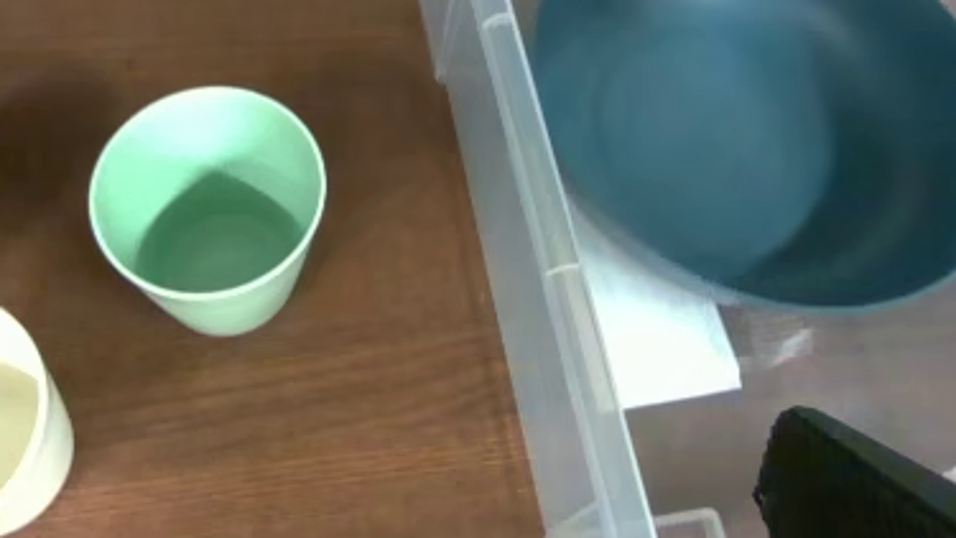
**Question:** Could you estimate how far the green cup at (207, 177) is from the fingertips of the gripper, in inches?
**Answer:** About 9.8 inches straight-line.

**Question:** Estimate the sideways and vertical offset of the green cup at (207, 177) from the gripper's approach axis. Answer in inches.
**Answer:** Go 2.7 inches to the left and 3.1 inches down.

